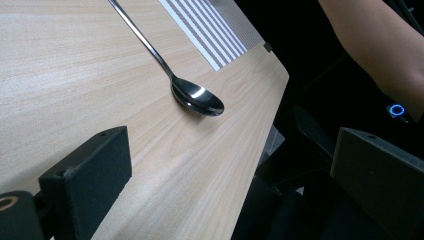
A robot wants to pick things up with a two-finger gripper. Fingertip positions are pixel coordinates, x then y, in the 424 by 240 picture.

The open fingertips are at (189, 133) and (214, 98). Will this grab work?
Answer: Yes

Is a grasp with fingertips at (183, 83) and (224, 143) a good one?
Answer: No

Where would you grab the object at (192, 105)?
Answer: [[176, 126], [206, 84]]

